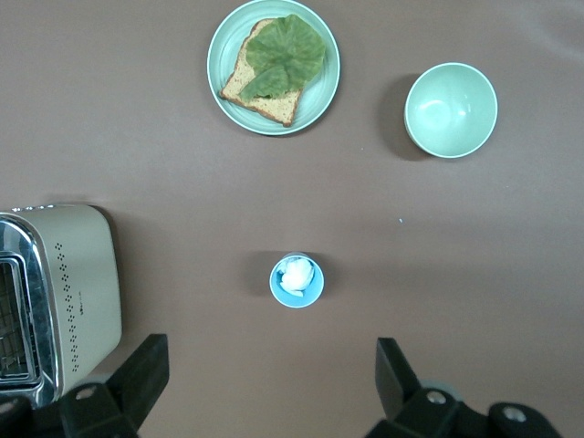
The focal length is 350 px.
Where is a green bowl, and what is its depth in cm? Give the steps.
Position in the image: (451, 109)
Edge pixels: (451, 63), (451, 158)
Apparent size = 158 − 63 = 95 px
True size ≈ 13.6 cm
Depth = focal length × true size ÷ apparent size = 350 × 13.6 ÷ 95 = 50.1 cm
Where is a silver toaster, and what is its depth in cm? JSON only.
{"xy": [55, 297], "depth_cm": 41.9}
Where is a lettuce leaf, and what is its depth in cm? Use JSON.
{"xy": [281, 57], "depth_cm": 52.4}
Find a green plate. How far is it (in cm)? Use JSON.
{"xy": [222, 50], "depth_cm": 54.2}
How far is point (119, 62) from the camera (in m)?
0.547
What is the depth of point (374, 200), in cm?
57.2
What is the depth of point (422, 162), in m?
0.566
